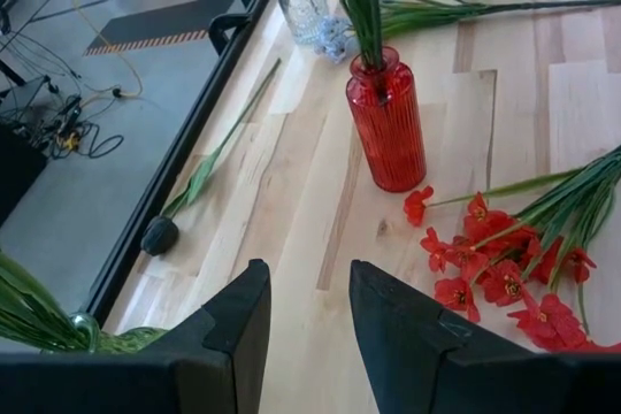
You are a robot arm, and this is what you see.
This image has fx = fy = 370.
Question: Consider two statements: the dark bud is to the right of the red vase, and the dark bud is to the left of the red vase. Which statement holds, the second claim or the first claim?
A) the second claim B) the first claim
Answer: A

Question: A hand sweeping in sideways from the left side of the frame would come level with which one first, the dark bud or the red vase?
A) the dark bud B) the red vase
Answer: A

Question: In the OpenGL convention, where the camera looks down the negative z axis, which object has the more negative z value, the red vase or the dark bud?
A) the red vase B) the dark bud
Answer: B

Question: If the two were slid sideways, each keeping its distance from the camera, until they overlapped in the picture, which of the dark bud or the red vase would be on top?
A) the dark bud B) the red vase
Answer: B

